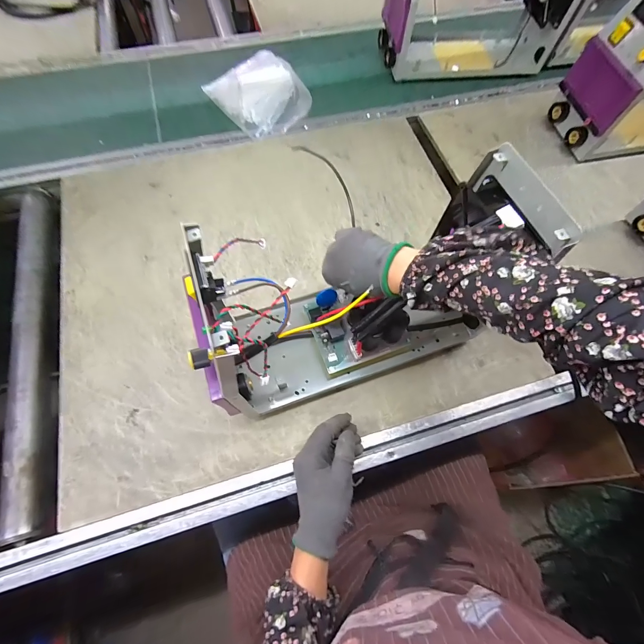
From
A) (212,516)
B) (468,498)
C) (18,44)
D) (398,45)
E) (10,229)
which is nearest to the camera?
(212,516)

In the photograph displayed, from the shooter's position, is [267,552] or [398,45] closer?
[267,552]

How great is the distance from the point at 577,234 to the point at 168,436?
518 millimetres

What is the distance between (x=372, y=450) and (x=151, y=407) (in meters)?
0.312

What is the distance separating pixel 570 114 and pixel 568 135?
38 millimetres

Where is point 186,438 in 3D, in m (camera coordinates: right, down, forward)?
(-0.181, 0.156, 0.442)

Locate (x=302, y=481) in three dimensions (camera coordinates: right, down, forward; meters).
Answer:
(-0.022, 0.182, 0.375)

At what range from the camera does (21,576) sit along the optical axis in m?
0.376

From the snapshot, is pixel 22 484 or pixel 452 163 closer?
pixel 22 484

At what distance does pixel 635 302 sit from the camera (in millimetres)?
215

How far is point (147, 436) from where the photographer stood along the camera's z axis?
0.442 meters

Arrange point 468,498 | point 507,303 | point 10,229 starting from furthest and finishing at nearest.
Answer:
point 10,229, point 468,498, point 507,303

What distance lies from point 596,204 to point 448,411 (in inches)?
20.07

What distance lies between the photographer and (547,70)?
32.03 inches

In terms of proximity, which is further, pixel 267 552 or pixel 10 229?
pixel 10 229

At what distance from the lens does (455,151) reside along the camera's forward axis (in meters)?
0.682

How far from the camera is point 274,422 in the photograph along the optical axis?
1.499 ft

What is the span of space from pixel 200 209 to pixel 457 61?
0.691m

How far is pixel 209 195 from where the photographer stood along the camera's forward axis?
0.616m

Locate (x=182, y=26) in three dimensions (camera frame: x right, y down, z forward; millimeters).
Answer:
(-690, -1462, 1630)

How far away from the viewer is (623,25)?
55.4cm

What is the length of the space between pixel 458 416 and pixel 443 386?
0.151 ft

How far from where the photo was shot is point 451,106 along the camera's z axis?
0.743 m
